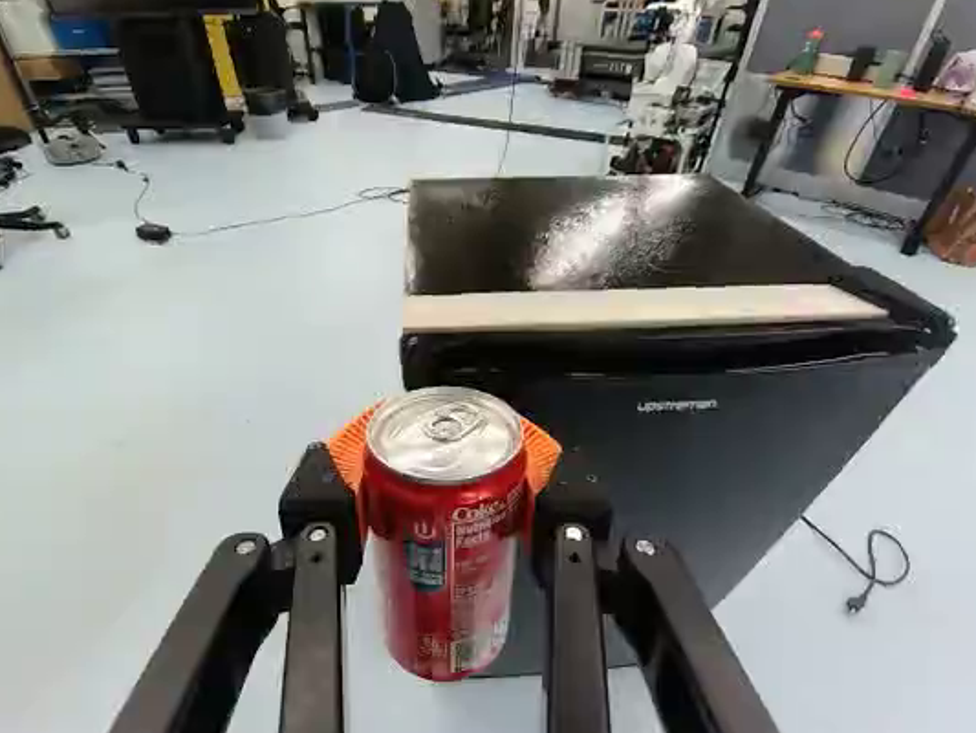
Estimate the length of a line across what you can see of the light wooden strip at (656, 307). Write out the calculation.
Physical size: about 42.2 cm
Edge pixels: (403, 315), (868, 302)
Size in the image = sqrt((868 - 403)^2 + (315 - 302)^2) = 465 px
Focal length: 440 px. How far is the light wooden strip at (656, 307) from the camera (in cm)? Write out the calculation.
Depth = focal length * physical size / size in the image = 440 * 42.2 / 465 = 39.9 cm
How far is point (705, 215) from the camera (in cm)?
55.8
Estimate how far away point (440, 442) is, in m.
0.160
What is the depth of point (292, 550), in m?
0.126
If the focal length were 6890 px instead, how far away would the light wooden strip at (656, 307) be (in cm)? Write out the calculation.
Depth = focal length * physical size / size in the image = 6890 * 42.2 / 465 = 625.3 cm
